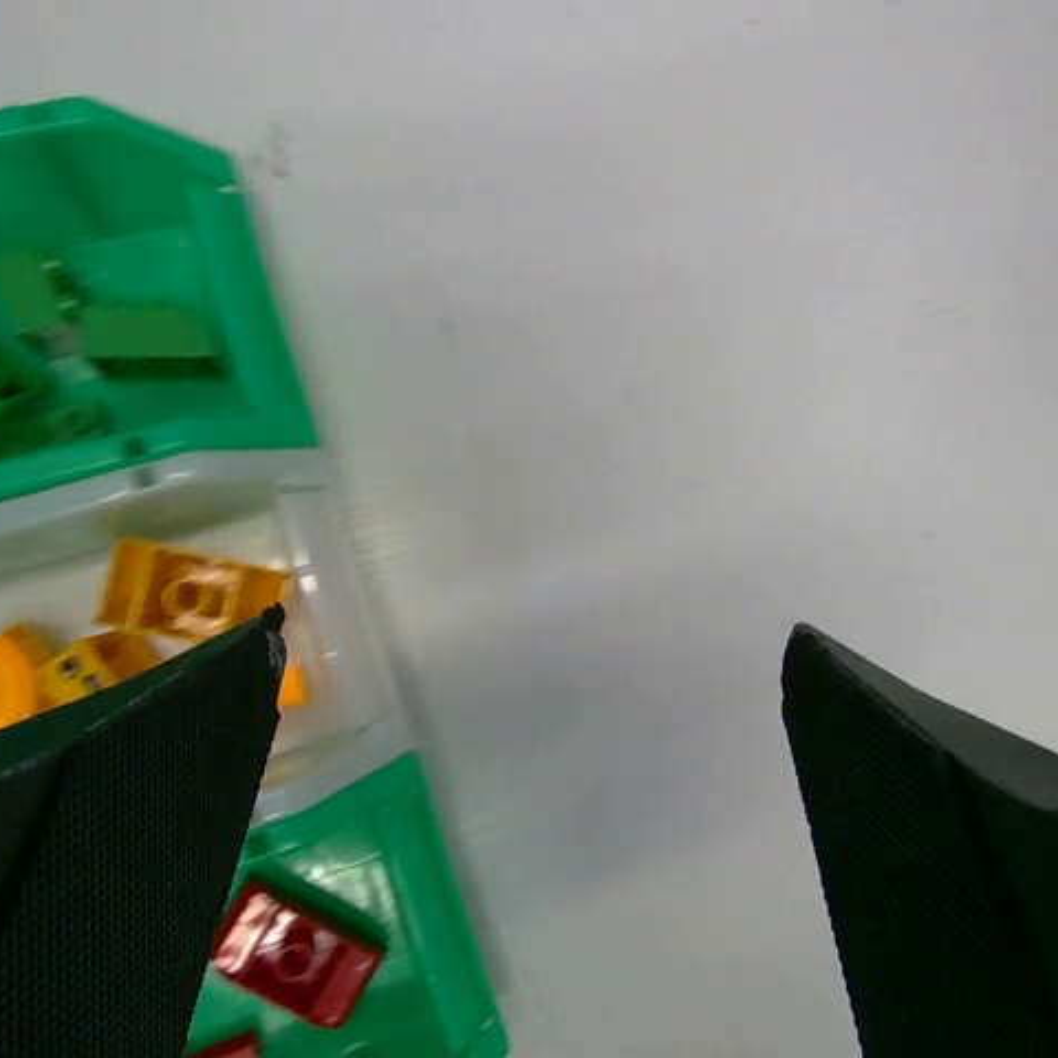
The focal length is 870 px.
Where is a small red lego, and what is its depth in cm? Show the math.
Pixel: (274, 948)
Endpoints: (271, 999), (315, 916)
Size in the image = √((315 - 271)² + (999 - 916)²) = 94 px
Physical size ≈ 3.2 cm
Depth = focal length × physical size / size in the image = 870 × 3.2 / 94 = 29.6 cm
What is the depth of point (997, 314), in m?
0.443
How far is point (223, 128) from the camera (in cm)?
36.4
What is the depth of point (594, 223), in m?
0.397
